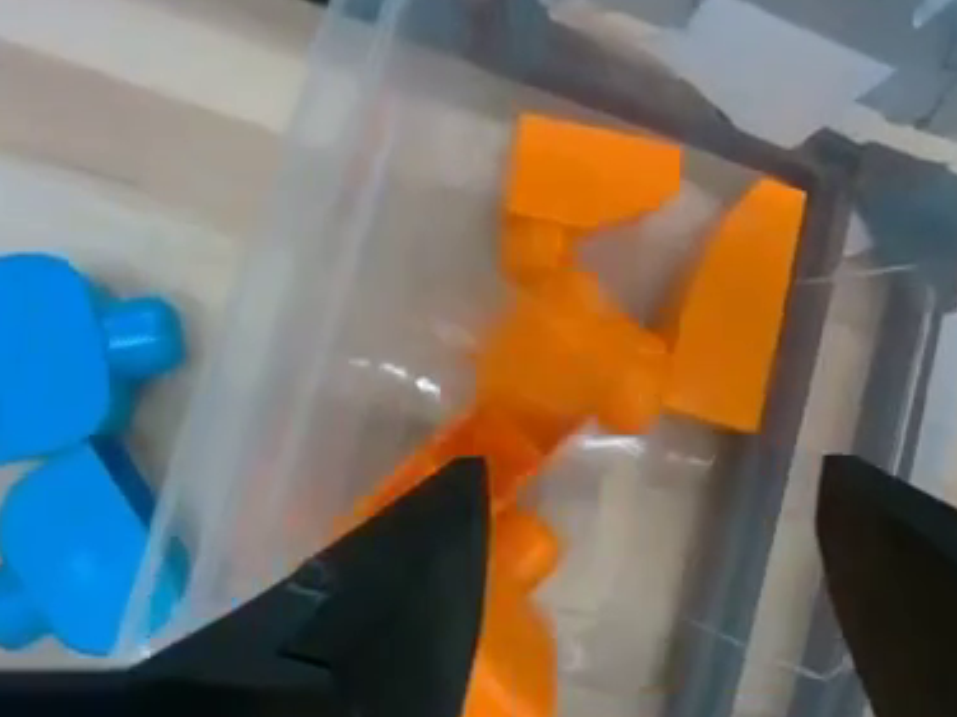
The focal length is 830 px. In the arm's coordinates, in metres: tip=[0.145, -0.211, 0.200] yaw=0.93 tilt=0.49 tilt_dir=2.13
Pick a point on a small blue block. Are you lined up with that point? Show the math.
Small blue block: at (64, 347)
Going straight down, the gripper lands at: (515, 457)
Gap right in the image ≈ -0.147 m
Gap up in the image ≈ 0.035 m
Image right, in the arm's axes = (cos(yaw), sin(yaw)) = (cos(0.93), sin(0.93)) = (0.598, 0.802)
Image up, in the arm's axes = (-sin(yaw), cos(yaw)) = (-0.802, 0.598)
Move = gap right · image right + gap up · image up = -0.147 · (0.598, 0.802) + 0.035 · (-0.802, 0.598) = (-0.116, -0.097) m
New position = tip + move = (0.145, -0.211) + (-0.116, -0.097) = (0.029, -0.308) m
Length of the move = √((-0.116)² + (-0.097)²) = 0.151 m
Lined up (within 0.02 m)? 0.151 ≥ 0.02, so no
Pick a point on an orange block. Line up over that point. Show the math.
Orange block: at (731, 308)
Going straight down, the gripper lands at: (515, 457)
Gap right in the image ≈ 0.078 m
Gap up in the image ≈ 0.057 m
Image right, in the arm's axes = (cos(yaw), sin(yaw)) = (cos(0.93), sin(0.93)) = (0.598, 0.802)
Image up, in the arm's axes = (-sin(yaw), cos(yaw)) = (-0.802, 0.598)
Move = gap right · image right + gap up · image up = 0.078 · (0.598, 0.802) + 0.057 · (-0.802, 0.598) = (0.001, 0.097) m
New position = tip + move = (0.145, -0.211) + (0.001, 0.097) = (0.146, -0.114) m
Length of the move = √(0.001² + 0.097²) = 0.097 m
Already lined up (within 0.02 m)? 0.097 ≥ 0.02, so no
